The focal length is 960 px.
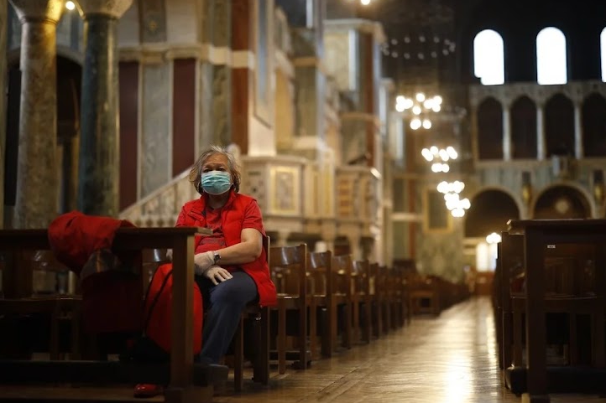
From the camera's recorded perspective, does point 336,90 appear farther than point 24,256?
Yes

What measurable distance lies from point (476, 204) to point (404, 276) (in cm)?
2262

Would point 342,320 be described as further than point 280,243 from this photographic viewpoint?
No

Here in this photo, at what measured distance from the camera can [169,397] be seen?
4660 mm

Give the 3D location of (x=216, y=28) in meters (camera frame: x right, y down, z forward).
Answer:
(-1.53, -3.08, 17.13)

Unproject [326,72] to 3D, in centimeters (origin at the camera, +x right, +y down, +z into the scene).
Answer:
(57, -321, 2398)

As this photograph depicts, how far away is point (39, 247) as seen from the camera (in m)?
5.08

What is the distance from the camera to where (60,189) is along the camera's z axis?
17.9 meters

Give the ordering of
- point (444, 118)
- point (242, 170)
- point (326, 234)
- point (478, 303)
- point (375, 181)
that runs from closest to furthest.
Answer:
point (242, 170) → point (326, 234) → point (375, 181) → point (478, 303) → point (444, 118)

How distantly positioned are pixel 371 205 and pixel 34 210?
11.0m

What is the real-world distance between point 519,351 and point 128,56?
40.3 feet

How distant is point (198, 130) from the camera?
16.6m

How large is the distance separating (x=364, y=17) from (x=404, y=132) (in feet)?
29.8

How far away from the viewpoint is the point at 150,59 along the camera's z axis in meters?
16.8

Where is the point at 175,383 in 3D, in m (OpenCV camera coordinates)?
(-0.63, 0.90, 4.78)

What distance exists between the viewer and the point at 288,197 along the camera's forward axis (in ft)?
53.9

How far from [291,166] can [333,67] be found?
1326 centimetres

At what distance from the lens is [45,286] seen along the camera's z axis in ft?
39.7

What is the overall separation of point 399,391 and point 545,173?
33.0 metres

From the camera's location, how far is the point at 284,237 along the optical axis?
16643 mm

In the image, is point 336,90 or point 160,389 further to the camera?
point 336,90

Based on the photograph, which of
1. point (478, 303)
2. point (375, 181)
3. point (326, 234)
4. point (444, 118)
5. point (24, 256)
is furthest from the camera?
point (444, 118)

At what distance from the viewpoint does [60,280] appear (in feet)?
43.3
